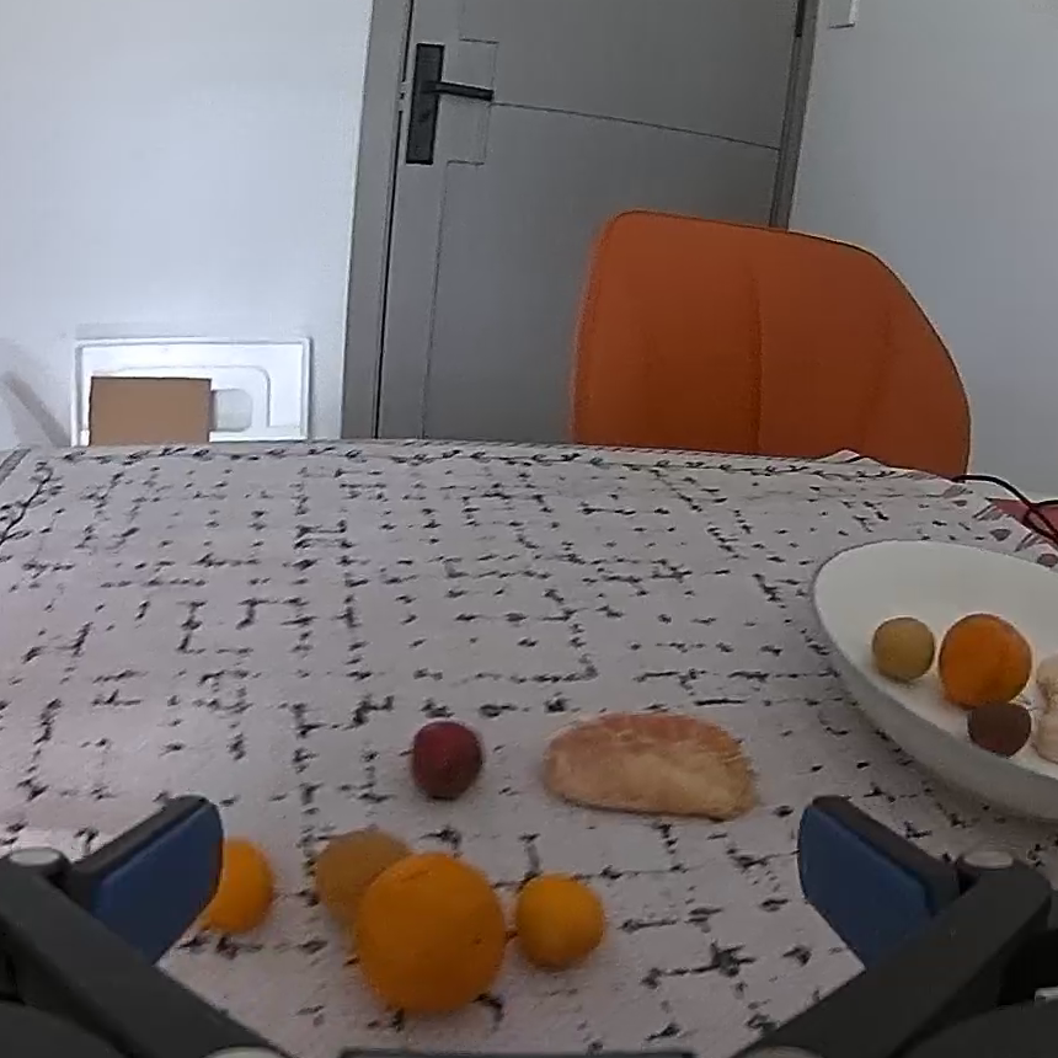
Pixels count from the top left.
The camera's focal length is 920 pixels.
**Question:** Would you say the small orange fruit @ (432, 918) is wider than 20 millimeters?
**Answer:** Yes

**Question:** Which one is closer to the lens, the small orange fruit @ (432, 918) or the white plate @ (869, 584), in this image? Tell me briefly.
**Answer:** It's the small orange fruit.

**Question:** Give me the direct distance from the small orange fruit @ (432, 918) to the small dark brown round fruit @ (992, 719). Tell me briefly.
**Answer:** Somewhere around 239 millimeters.

